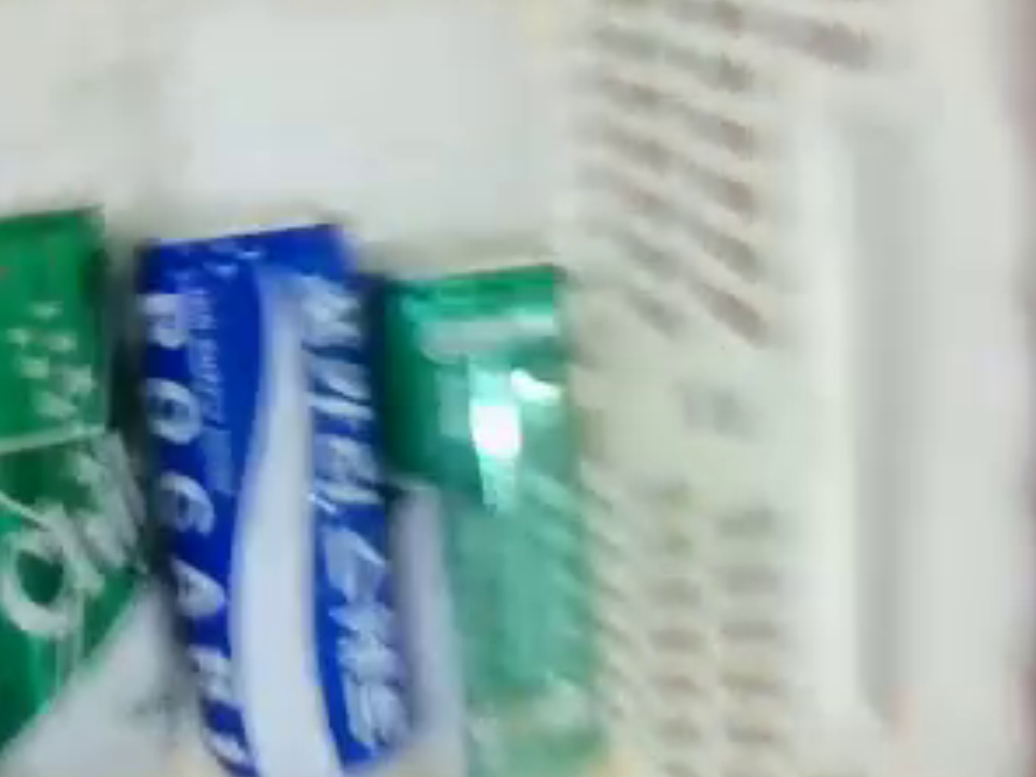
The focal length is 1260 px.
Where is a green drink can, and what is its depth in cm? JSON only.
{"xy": [474, 351], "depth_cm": 29.8}
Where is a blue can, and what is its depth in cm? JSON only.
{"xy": [257, 327], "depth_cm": 26.9}
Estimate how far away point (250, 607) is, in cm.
28.5
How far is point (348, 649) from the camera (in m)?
0.294
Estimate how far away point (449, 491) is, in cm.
30.7
